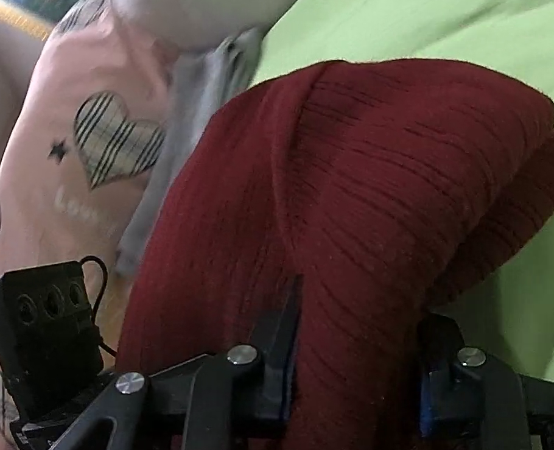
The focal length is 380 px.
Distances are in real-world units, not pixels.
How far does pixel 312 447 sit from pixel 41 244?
676 millimetres

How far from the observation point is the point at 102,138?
691 millimetres

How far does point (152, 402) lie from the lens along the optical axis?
0.08 meters

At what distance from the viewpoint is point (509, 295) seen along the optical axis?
15.1 cm

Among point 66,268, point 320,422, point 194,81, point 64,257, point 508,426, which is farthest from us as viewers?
point 194,81

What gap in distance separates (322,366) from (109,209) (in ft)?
2.35

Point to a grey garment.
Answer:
[200,129]

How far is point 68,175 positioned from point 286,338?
0.69 meters

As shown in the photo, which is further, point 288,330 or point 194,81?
point 194,81

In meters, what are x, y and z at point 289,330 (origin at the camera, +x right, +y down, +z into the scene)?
(0.003, 0.028, 0.096)

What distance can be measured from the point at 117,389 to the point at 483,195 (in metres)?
0.11

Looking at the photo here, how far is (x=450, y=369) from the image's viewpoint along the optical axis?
0.07 metres

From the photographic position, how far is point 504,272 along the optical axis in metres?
0.16

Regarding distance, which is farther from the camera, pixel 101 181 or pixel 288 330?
pixel 101 181

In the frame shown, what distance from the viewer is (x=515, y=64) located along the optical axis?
17.7 cm

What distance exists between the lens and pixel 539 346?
12.9 cm

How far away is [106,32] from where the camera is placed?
695 mm

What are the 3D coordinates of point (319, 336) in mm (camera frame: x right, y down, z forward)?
(10, 28, 91)

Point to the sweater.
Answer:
(389,165)
